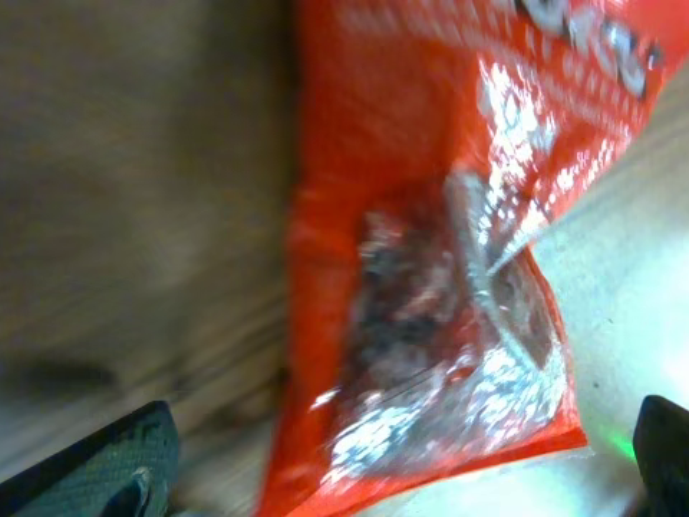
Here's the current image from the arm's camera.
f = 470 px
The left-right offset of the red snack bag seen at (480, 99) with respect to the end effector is 1.5 cm to the right.
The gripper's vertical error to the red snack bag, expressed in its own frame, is 6.0 cm up.
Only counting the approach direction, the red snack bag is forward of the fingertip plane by 2.6 cm.
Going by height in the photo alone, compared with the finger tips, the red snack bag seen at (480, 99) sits higher.
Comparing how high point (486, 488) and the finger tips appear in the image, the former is lower.
